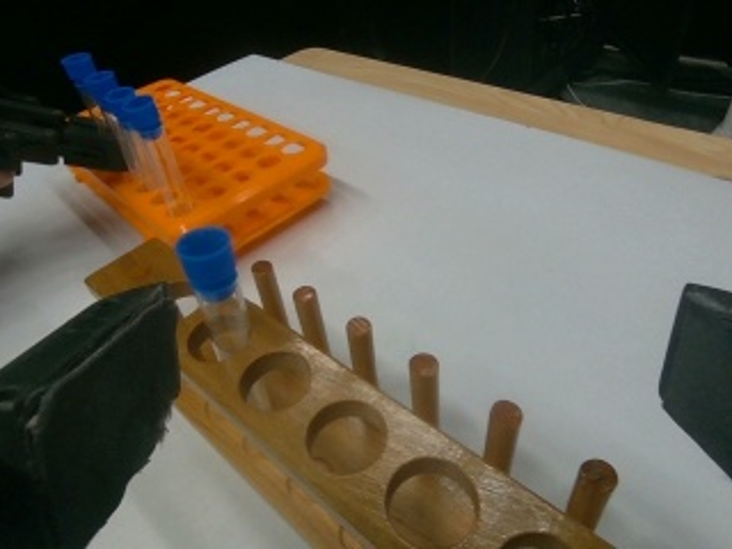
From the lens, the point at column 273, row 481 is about 203 millimeters away.
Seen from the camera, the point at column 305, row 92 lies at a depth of 534 millimeters.
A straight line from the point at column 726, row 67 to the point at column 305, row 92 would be 1977 millimeters long.
